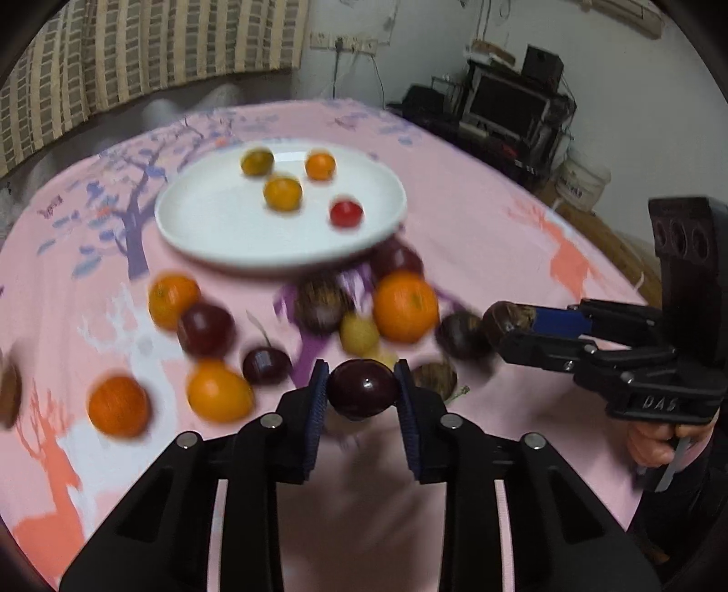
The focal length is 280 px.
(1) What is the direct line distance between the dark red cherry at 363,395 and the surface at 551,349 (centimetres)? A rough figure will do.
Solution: I get 9 centimetres.
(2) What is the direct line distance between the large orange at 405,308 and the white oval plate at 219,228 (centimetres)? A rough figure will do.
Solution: I get 19 centimetres.
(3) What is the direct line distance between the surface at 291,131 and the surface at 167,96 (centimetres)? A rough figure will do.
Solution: I get 71 centimetres.
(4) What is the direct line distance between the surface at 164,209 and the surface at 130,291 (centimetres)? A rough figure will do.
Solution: I get 8 centimetres.
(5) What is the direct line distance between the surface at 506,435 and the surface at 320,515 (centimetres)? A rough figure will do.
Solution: I get 13 centimetres.
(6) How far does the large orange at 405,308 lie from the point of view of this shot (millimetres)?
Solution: Depth: 169 millimetres.
